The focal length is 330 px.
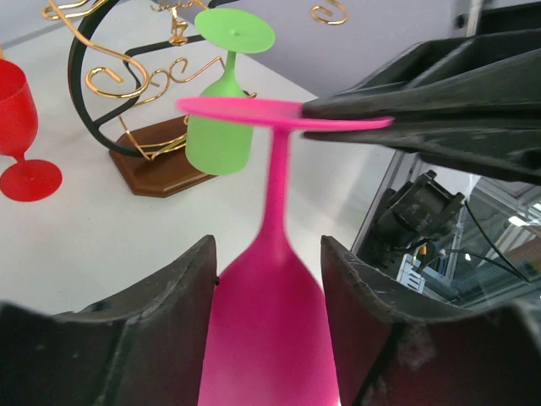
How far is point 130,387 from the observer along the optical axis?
62mm

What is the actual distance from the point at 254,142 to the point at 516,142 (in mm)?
522

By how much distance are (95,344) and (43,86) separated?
2.201ft

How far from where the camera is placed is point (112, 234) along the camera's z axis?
0.450 meters

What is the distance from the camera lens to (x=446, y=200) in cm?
44.0

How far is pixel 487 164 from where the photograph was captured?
0.117 meters

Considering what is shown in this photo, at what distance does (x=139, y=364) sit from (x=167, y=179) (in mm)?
468

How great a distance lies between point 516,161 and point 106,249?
0.452 metres

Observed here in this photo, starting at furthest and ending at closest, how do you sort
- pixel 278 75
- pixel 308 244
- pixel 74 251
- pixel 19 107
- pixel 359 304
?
pixel 278 75 → pixel 308 244 → pixel 74 251 → pixel 19 107 → pixel 359 304

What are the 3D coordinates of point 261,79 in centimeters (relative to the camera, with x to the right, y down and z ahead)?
(-2.5, -27.1, 72.1)

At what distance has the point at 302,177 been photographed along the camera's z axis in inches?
23.38

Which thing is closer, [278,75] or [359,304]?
[359,304]

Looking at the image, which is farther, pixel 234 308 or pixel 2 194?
pixel 2 194

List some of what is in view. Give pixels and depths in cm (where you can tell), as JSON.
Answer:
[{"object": "stem", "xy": [275, 187], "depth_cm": 12.4}, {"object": "pink wine glass", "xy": [270, 339]}]

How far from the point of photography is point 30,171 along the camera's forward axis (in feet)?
1.526

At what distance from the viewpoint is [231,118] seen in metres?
0.106

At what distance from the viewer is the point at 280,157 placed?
121mm

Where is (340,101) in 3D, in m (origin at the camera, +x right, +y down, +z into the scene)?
(0.024, -0.037, 0.120)
